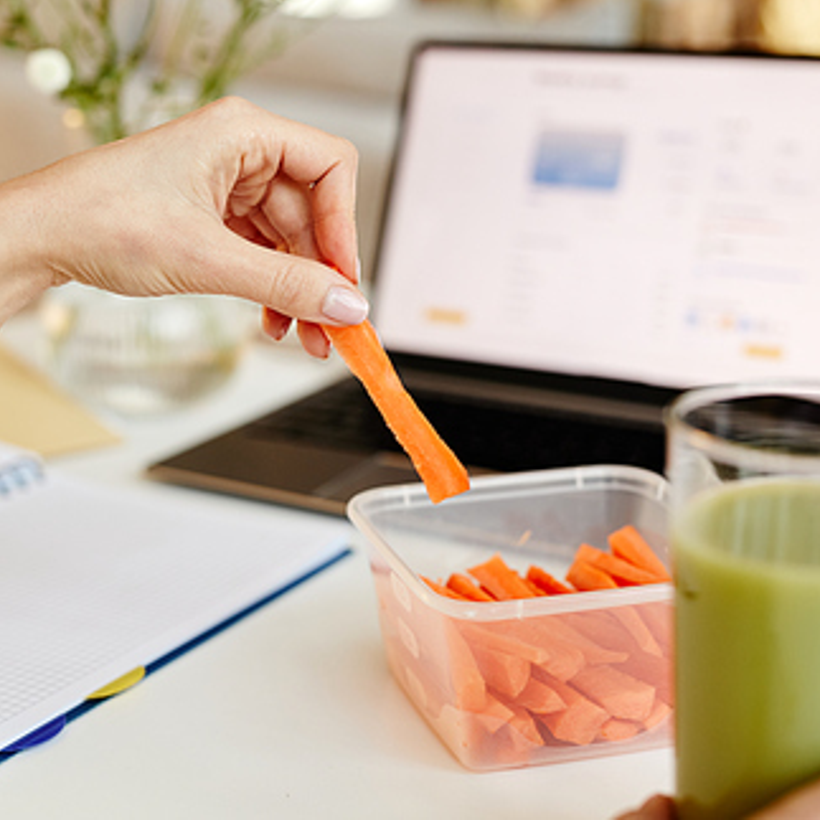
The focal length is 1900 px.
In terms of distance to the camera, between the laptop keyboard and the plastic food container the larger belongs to the laptop keyboard.
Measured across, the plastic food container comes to 11.0 cm.
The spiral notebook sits 66.9 cm from the camera.
